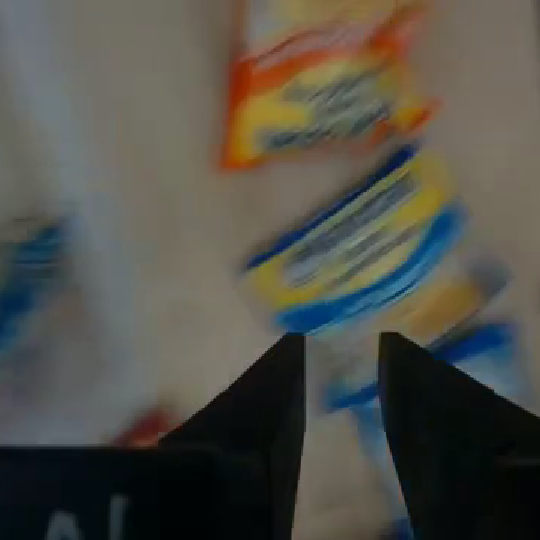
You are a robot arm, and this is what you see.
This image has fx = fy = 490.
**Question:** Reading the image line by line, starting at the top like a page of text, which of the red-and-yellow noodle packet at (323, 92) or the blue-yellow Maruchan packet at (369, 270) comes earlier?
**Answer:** the red-and-yellow noodle packet

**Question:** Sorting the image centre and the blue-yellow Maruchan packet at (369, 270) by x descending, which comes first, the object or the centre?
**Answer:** the object

